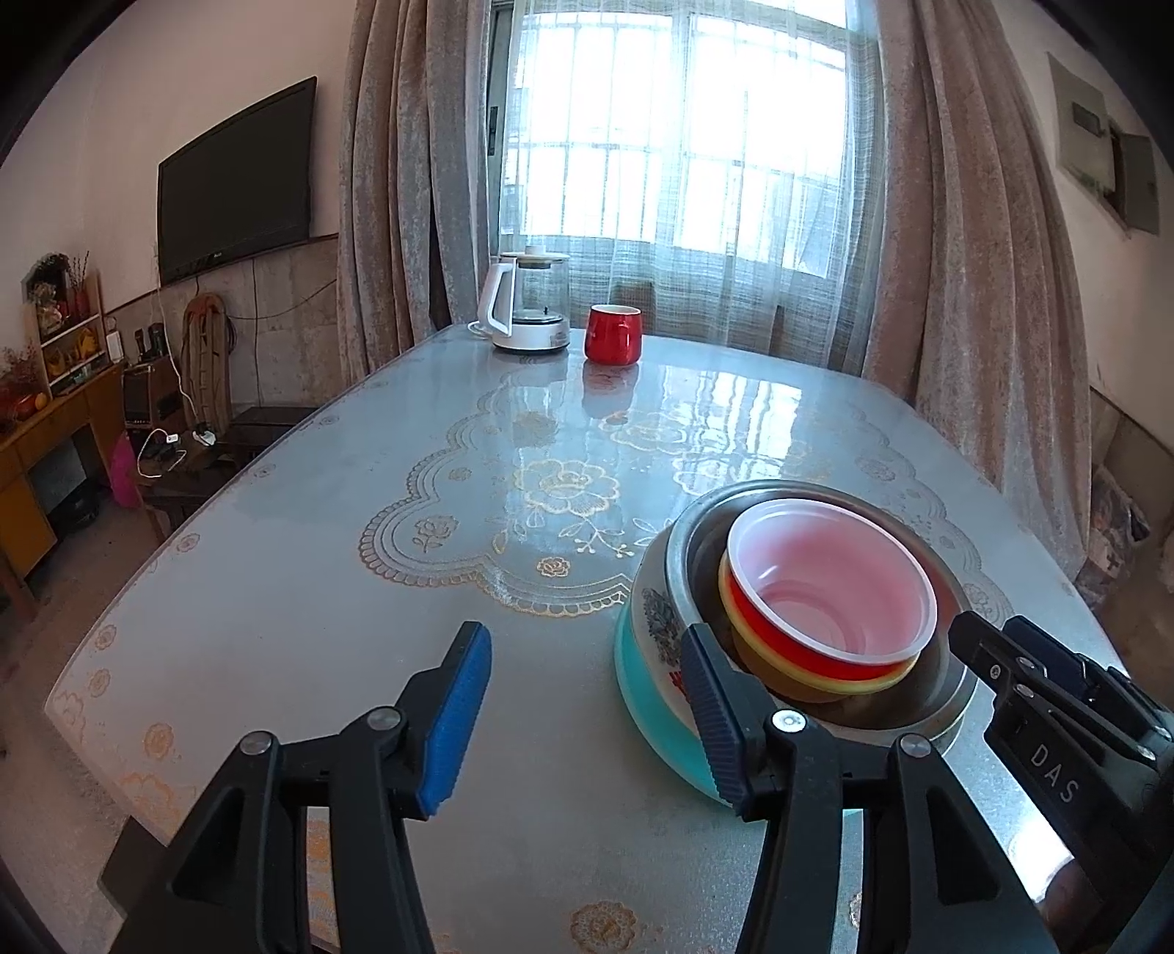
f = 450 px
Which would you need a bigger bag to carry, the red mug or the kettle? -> the kettle
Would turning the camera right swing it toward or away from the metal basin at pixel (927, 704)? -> toward
